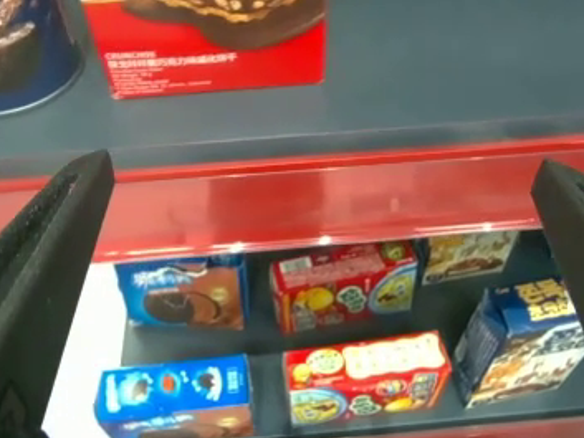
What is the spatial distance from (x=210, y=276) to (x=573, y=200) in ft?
1.426

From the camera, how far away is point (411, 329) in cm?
56.4

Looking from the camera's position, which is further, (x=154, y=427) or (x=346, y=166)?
(x=154, y=427)

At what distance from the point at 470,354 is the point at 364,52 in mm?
330

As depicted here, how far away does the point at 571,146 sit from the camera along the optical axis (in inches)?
8.74

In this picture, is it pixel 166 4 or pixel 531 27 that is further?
pixel 531 27

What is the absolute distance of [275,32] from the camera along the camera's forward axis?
214 mm

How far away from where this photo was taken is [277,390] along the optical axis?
52.9 centimetres

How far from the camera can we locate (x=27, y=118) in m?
0.223

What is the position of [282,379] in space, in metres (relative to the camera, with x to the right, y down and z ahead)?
(-0.010, 0.158, 0.537)

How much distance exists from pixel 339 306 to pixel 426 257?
102 mm

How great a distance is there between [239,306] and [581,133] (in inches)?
15.20

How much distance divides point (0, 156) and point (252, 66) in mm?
107

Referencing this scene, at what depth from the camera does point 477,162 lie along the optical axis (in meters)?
0.218

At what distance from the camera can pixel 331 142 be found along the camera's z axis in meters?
0.216

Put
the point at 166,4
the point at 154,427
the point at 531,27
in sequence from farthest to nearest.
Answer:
the point at 154,427 > the point at 531,27 > the point at 166,4

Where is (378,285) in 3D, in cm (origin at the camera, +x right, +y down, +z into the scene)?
(8.4, 6.5, 53.5)

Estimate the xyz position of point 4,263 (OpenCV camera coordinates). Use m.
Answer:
(-0.049, 0.008, 0.090)

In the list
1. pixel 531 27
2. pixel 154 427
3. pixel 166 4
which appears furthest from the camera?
pixel 154 427

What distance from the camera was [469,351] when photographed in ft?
1.597

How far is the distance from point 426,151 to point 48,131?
0.153m

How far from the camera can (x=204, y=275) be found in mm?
518
